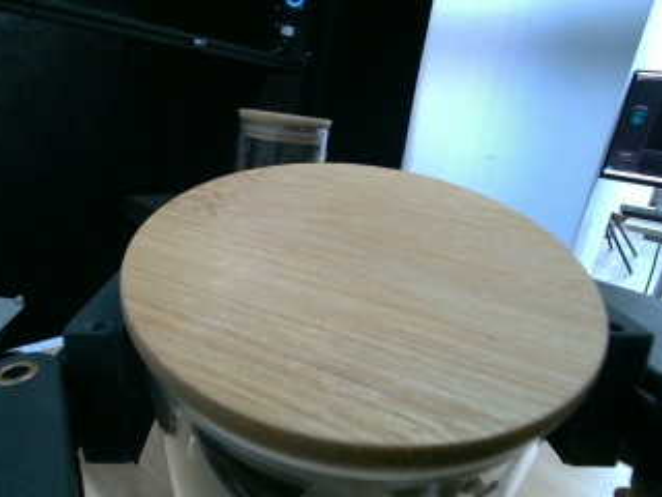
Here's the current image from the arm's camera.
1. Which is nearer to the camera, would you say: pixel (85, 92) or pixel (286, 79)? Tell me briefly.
Looks like pixel (85, 92).
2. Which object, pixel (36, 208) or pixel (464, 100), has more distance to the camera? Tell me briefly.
I'd go with pixel (464, 100).
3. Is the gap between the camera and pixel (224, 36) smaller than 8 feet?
Yes
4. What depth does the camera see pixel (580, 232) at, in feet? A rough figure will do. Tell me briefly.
6 feet.
